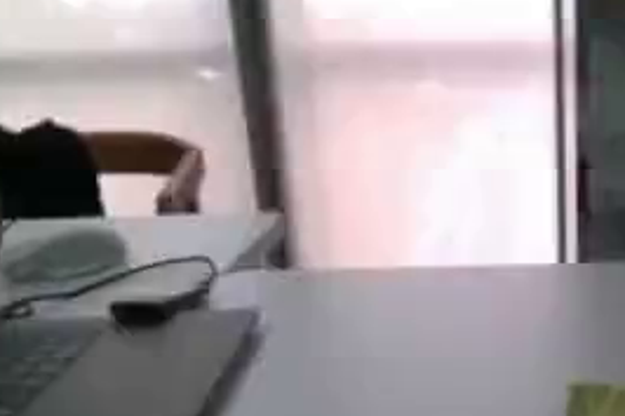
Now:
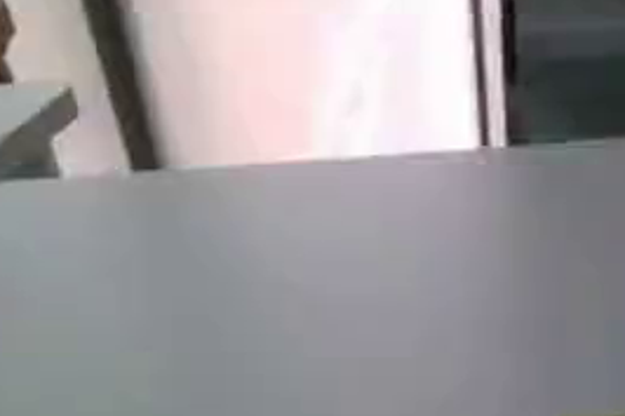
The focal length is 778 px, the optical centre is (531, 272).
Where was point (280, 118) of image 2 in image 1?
[394, 250]
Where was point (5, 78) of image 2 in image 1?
[197, 209]
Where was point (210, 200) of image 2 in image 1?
[389, 285]
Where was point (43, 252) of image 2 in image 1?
[297, 307]
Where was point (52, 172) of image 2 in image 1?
[266, 271]
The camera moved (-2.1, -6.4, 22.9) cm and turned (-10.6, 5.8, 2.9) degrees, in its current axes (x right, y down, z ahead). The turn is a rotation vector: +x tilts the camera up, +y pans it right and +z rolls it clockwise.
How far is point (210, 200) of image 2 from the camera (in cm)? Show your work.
In image 1: (389, 285)
Lens distortion: small
Without the rotation = (389, 285) rotated by (10.6, -5.8, -2.9) degrees = (300, 148)
Parallax in x = 300 − 210 = 90 px
Pixels from centre = 300 − 531 = -231 px
Depth = (focal length × move right − pixels from centre × move ahead) / parallax = (778 × (-2.1) − (-231) × 22.9) / 90 = (-1633.8 − (-5289.9)) / 90 = 3656.1 / 90 = 40.6 cm
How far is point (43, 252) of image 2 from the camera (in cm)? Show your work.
In image 1: (297, 307)
Lens distortion: small
Without the rotation = (297, 307) rotated by (10.6, -5.8, -2.9) degrees = (204, 175)
Parallax in x = 204 − 43 = 161 px
Pixels from centre = 204 − 531 = -327 px
Depth = (focal length × move right − pixels from centre × move ahead) / parallax = (778 × (-2.1) − (-327) × 22.9) / 161 = (-1633.8 − (-7488.3)) / 161 = 5854.5 / 161 = 36.4 cm
